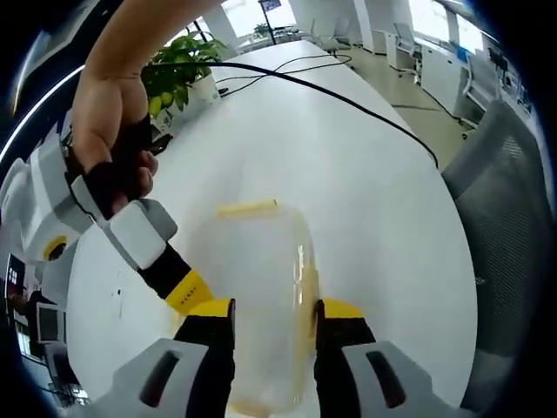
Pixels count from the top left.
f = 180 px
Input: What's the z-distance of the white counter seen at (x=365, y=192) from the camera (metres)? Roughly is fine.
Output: 0.22 m
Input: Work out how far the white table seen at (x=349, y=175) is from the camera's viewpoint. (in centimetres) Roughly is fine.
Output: 23 cm
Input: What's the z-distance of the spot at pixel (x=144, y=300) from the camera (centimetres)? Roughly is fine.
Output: 23 cm
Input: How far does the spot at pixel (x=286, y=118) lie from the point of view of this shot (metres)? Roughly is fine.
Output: 0.34 m
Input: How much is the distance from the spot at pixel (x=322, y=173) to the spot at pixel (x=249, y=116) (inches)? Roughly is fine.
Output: 10 in
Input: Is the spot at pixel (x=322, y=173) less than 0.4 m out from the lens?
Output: Yes
